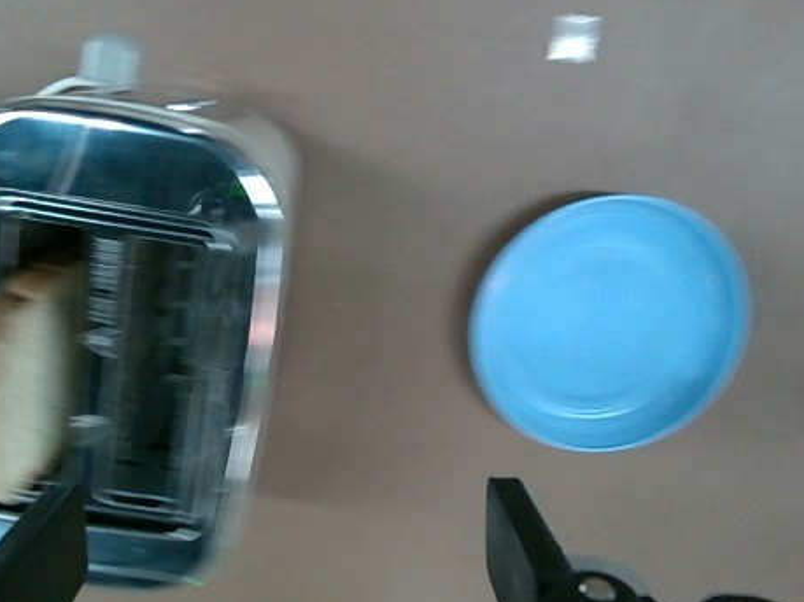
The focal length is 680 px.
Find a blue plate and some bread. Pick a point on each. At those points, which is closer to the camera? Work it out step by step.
Blue plate: pixel (610, 328), depth ≈ 50.7 cm
Bread: pixel (14, 368), depth ≈ 29.1 cm
Comparison: 29.1 < 50.7
Closer to the camera: bread
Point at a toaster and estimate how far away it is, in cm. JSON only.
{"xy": [114, 237], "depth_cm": 30.6}
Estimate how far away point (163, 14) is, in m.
0.455
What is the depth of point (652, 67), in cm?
47.0
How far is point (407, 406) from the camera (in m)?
0.527
